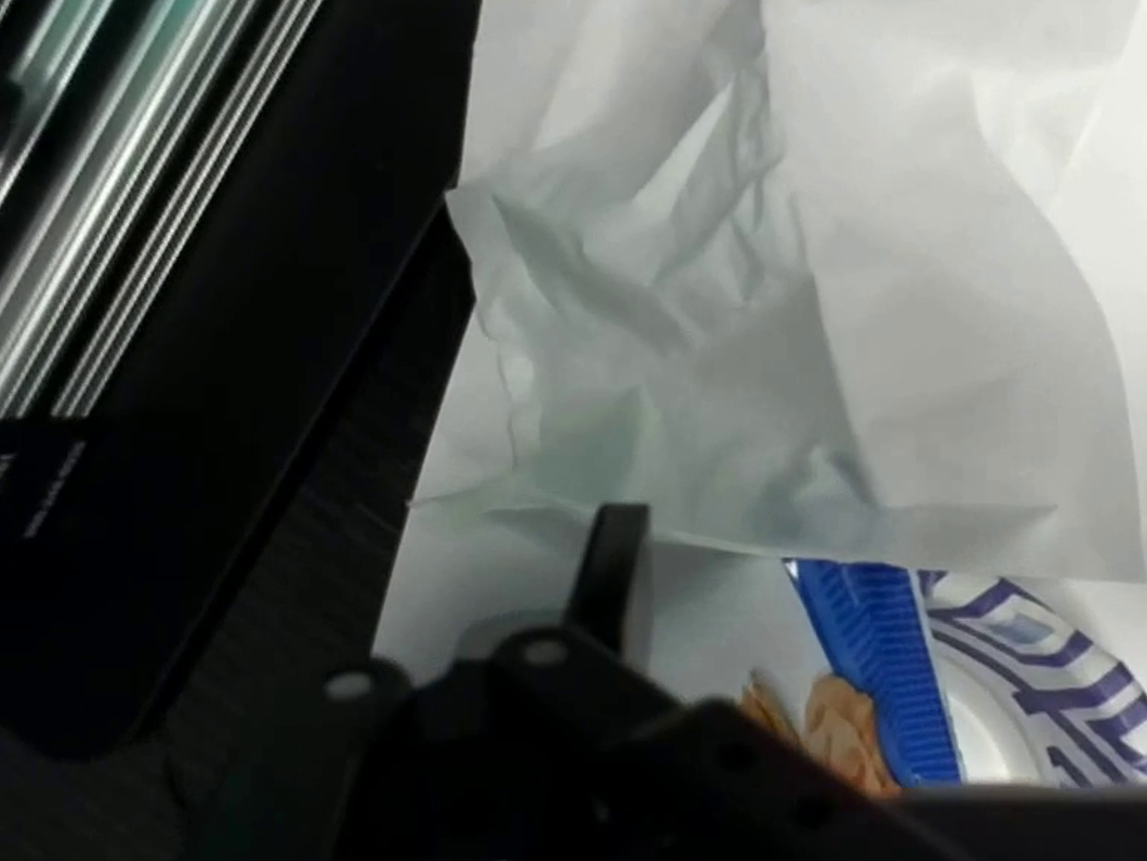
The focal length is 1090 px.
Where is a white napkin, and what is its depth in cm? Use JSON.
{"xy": [794, 325], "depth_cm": 22.1}
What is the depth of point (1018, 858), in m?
0.09
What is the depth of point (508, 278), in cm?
27.0
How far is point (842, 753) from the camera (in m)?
0.22
